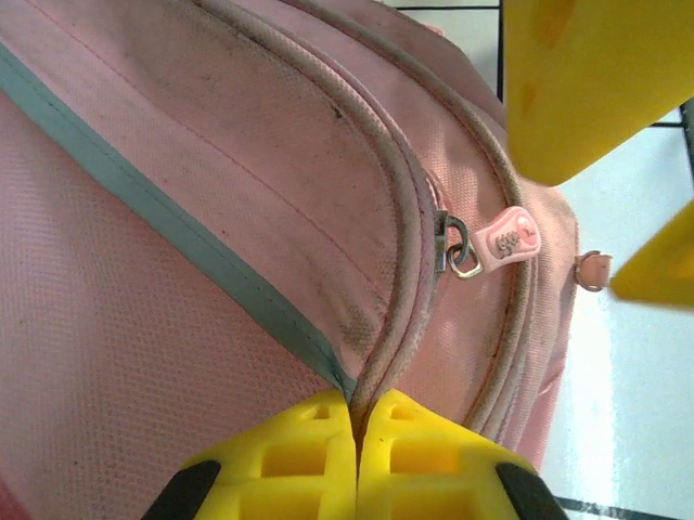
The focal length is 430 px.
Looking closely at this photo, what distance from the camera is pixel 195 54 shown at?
11.4cm

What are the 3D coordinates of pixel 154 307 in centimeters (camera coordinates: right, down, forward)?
(-4.9, 1.1, 10.9)

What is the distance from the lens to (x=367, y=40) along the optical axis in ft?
0.442

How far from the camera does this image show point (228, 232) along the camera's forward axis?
0.104 metres

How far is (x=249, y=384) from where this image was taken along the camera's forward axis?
0.328ft

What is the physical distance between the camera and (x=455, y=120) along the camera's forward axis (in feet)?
0.411

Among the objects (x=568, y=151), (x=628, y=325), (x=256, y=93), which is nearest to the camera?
(x=568, y=151)

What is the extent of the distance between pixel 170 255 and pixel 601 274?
0.422ft

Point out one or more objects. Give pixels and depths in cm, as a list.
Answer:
- pale piping [403,217]: 8.9 cm
- backpack [162,217]: 10.8 cm

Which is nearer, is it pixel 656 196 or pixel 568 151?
pixel 568 151

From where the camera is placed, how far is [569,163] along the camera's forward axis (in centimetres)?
8.6

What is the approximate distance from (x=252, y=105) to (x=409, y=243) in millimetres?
55

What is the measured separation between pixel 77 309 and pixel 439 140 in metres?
0.110

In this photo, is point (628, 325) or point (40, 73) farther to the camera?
point (628, 325)

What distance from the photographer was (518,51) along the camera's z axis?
0.252 ft

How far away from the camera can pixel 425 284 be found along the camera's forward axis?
0.292 feet

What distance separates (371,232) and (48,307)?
0.093 metres

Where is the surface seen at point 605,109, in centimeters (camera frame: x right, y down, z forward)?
(4.8, -2.8, 7.8)
